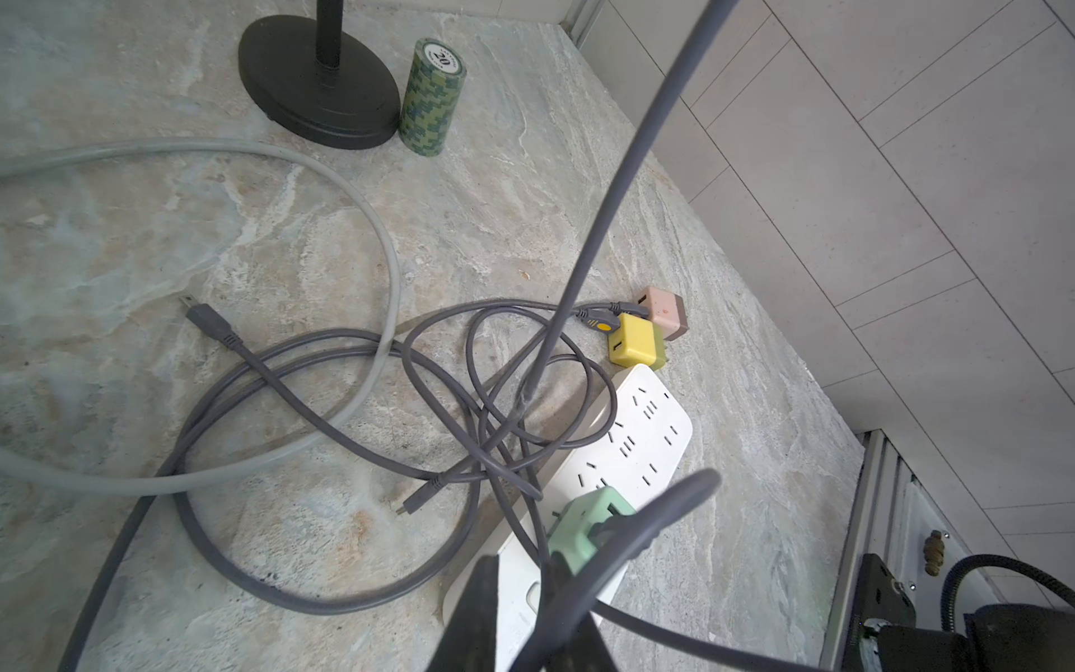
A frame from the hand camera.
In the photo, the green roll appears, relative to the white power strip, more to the left.
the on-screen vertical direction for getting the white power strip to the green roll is up
